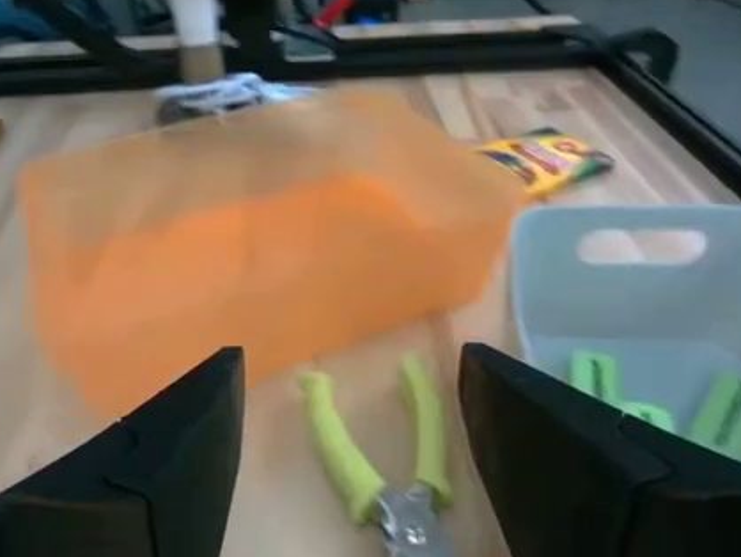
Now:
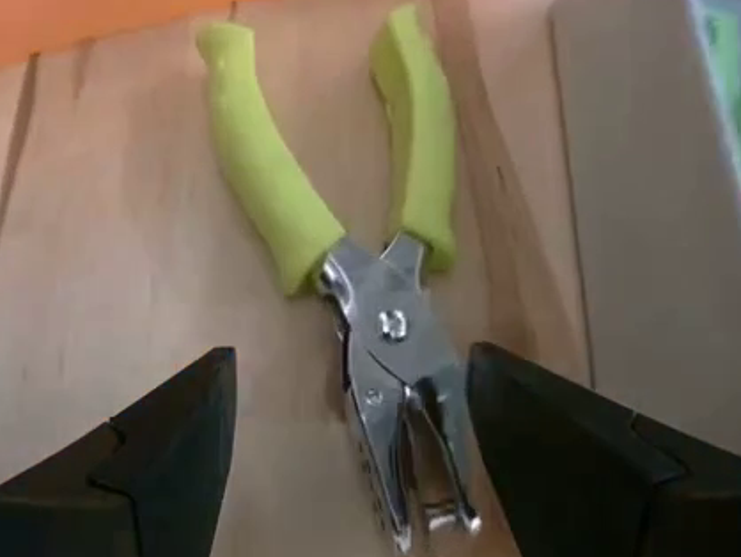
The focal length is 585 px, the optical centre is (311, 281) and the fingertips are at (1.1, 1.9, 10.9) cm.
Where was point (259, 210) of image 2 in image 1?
[336, 474]
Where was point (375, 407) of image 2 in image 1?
out of view
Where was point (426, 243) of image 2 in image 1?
[433, 488]
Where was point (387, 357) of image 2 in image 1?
[413, 555]
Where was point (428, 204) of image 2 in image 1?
[431, 465]
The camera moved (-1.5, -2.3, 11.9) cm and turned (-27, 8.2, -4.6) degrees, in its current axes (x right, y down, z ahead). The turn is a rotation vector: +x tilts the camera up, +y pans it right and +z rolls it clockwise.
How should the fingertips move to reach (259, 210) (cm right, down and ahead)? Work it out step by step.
Same point in image 1: (336, 474)
Lens distortion: small, but the parallax is too slight for a reliable depth
Depth ≈ 13.9 cm
Right of the camera = (x - centre x) * depth / focal length = (259 - 311) * 13.9 / 585 = -1.2 cm
Down from the camera = (y - centre y) * depth / focal length = (210 - 281) * 13.9 / 585 = -1.7 cm
Offset = (right, down, depth) - fingertips = (-1.2, -1.7, 13.9) - (1.1, 1.9, 10.9) = (-2.3, -3.6, 3.0) cm
Between the fingers? no
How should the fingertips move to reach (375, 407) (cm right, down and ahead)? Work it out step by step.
Same point in image 1: out of view, so can't triangulate
Depth ≈ 12.6 cm
Right of the camera = (x - centre x) * depth / focal length = (375 - 311) * 12.6 / 585 = 1.4 cm
Down from the camera = (y - centre y) * depth / focal length = (407 - 281) * 12.6 / 585 = 2.7 cm
Offset = (right, down, depth) - fingertips = (1.4, 2.7, 12.6) - (1.1, 1.9, 10.9) = (0.3, 0.8, 1.7) cm
Between the fingers? maybe
